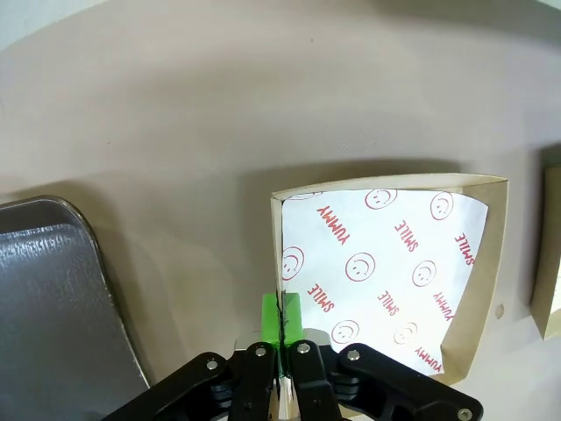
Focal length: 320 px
Measured from the camera, the spot at x=507, y=72 is 15.3 centimetres away.
The real-world distance between the spot at x=434, y=237 and the spot at x=543, y=309 is approximately 13.2 centimetres.
For the spot at x=266, y=287 versus the spot at x=221, y=95, closer to the camera is the spot at x=221, y=95.
The camera sees the spot at x=543, y=309 at a depth of 17.9 centimetres.
From the camera's viewpoint, the farther of the spot at x=325, y=314 and the spot at x=365, y=76 is the spot at x=325, y=314.
